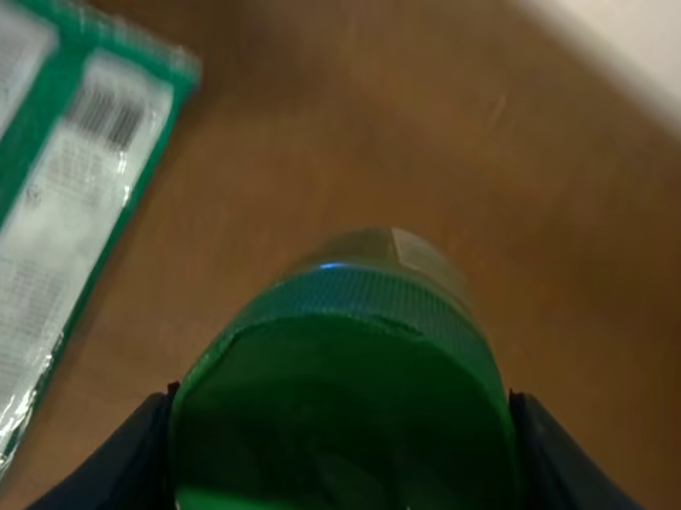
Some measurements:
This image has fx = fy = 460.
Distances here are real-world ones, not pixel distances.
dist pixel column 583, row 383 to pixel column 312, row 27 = 13.5 inches
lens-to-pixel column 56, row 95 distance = 9.8 inches
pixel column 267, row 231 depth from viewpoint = 11.9 inches
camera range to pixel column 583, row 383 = 14.6 inches
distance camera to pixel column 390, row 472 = 3.0 inches
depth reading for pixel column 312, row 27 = 12.4 inches
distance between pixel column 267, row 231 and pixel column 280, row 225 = 0.4 inches
